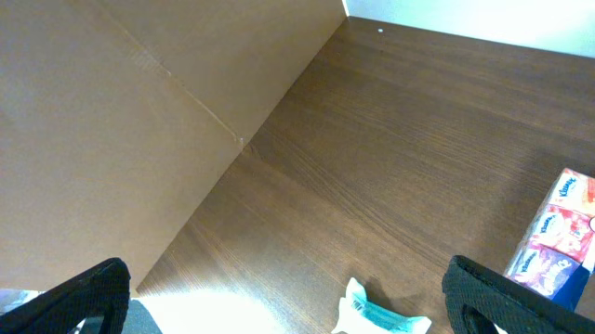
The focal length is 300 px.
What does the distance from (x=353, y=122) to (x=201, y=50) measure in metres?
0.314

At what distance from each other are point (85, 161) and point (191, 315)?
1.081ft

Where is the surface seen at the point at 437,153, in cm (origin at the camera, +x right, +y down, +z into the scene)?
(23.6, -2.4, 51.1)

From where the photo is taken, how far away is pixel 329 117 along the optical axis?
2.080 ft

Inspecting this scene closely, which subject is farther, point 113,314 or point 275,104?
point 275,104

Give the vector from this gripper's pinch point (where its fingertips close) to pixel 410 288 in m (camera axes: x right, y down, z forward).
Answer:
(0.165, 0.143, 0.344)

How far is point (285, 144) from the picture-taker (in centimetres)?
64.9

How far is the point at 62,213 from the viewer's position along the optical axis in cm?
47.9

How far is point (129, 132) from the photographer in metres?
0.499

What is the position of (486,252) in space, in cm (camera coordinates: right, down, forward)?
(26.5, 12.0, 42.1)

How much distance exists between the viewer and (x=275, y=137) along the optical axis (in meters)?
0.668

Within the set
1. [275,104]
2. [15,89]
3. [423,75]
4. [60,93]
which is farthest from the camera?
[275,104]

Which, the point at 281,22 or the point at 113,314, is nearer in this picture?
the point at 113,314

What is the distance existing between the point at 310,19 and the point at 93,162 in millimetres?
522

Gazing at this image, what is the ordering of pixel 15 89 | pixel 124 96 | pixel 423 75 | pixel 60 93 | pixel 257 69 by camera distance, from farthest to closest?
pixel 257 69
pixel 423 75
pixel 124 96
pixel 60 93
pixel 15 89

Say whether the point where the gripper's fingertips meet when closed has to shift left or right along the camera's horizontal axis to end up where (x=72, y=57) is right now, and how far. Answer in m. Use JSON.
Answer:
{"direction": "left", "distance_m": 0.304}

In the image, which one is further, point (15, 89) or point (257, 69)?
point (257, 69)

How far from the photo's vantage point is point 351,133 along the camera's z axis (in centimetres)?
59.6

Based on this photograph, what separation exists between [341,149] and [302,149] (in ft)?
0.275

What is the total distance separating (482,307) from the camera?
3.09 inches

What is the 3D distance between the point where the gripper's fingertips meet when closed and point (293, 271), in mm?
449

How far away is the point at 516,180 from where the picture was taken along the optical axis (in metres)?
0.445

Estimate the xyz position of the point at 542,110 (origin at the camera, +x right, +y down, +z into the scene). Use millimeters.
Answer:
(387, -90, 473)

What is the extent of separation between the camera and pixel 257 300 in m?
0.524

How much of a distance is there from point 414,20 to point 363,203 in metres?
0.417

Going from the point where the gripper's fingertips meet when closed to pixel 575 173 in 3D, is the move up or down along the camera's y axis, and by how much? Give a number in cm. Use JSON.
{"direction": "up", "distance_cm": 2.6}

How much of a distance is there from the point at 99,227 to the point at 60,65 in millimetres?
279
